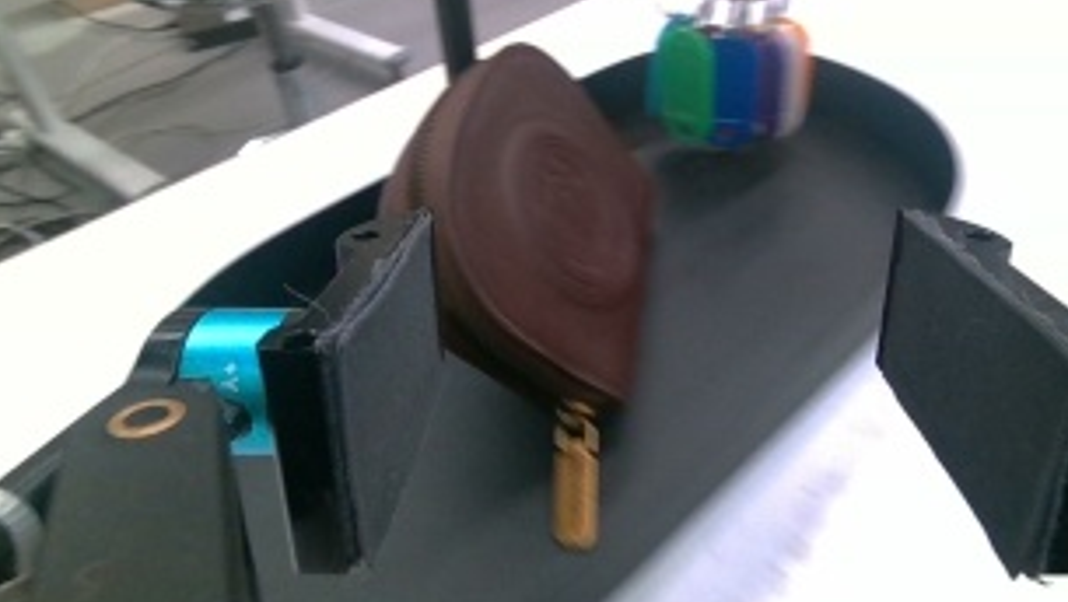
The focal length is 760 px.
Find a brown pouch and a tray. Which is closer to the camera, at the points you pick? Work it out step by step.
Brown pouch: at (530, 183), depth ≈ 21.1 cm
Tray: at (467, 596), depth ≈ 18.6 cm
Compare the depths: 18.6 < 21.1
Closer to the camera: tray
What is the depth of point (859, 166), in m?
0.306
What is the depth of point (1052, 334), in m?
0.073
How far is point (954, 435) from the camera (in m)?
0.090
